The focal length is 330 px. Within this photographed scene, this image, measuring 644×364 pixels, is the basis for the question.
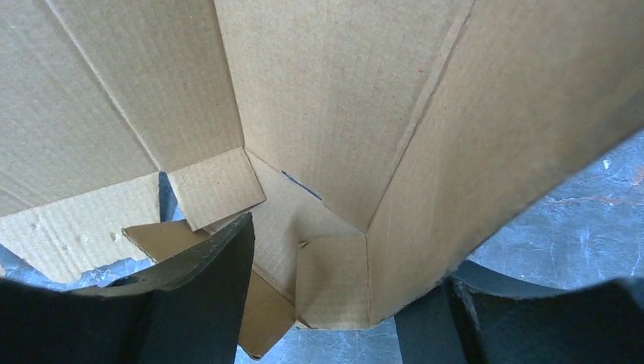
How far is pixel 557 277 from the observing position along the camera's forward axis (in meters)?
0.171

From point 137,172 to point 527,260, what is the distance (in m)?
0.221

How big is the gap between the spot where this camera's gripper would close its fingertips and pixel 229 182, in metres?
0.069

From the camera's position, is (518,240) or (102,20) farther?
(518,240)

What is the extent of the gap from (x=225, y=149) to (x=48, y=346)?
15.9cm

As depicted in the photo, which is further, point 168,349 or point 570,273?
point 570,273

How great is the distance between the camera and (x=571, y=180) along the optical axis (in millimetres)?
179

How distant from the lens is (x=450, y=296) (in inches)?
2.73

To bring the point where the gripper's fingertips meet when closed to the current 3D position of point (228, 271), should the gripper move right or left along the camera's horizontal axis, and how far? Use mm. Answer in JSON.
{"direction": "left", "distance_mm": 28}

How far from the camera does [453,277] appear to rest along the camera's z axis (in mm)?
75

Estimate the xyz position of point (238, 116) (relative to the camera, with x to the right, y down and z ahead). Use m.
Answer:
(-0.044, -0.036, 0.175)

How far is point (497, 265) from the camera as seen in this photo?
0.575 ft

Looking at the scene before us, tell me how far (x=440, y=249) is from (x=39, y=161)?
175 mm

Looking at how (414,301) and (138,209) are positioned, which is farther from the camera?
(138,209)

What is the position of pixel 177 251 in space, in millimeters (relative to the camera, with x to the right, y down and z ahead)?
(-71, 34, 162)

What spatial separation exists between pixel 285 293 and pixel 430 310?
0.340ft

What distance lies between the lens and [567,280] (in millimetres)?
171

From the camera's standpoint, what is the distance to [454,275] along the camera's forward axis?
0.254ft

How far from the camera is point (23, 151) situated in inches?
5.57

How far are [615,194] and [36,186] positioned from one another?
0.980 ft

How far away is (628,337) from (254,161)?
7.05 inches

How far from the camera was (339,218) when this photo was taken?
0.174 meters

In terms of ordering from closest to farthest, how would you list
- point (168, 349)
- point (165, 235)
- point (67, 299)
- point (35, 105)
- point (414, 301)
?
point (67, 299)
point (168, 349)
point (414, 301)
point (35, 105)
point (165, 235)

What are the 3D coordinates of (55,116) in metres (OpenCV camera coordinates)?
(-0.110, -0.028, 0.135)

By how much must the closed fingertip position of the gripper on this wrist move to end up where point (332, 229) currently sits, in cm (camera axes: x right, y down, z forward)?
(0.8, 0.8, 2.3)

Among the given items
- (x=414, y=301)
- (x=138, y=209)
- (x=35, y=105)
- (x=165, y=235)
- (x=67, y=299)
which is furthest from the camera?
(x=138, y=209)

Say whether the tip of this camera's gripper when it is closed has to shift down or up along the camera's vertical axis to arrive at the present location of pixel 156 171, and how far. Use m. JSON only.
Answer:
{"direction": "up", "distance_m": 0.023}
